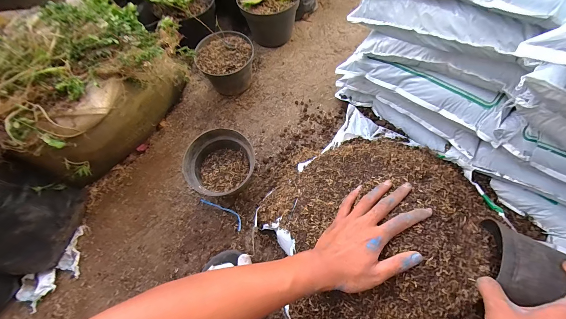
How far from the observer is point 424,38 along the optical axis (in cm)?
41.5

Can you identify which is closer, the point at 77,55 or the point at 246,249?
the point at 77,55

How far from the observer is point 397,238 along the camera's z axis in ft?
1.156

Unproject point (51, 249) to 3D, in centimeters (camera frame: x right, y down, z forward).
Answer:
(-48.1, 18.7, 52.6)

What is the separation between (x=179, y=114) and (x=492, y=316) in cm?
73.0

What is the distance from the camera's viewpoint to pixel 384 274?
32.9cm

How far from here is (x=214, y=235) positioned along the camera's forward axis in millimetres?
573

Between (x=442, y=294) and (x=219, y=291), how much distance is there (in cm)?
29.8

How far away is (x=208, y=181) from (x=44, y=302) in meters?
0.418

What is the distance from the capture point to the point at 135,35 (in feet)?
1.637

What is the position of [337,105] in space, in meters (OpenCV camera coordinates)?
(0.148, -0.147, 0.691)

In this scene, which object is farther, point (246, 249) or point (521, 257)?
point (246, 249)

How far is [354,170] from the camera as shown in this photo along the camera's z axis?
457 mm

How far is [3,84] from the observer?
0.401 meters

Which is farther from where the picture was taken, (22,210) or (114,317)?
(22,210)

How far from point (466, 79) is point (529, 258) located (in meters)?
0.288

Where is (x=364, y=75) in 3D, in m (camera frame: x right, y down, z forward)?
(0.181, -0.186, 0.558)

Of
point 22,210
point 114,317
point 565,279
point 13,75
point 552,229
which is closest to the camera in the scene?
point 114,317

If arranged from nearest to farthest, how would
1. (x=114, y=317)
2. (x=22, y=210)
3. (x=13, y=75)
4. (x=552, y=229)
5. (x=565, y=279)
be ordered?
(x=114, y=317)
(x=565, y=279)
(x=13, y=75)
(x=22, y=210)
(x=552, y=229)

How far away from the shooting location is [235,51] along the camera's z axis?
2.084 ft

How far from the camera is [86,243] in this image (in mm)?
569

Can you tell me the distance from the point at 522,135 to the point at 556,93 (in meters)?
0.153

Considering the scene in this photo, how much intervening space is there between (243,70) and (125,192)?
41.7cm
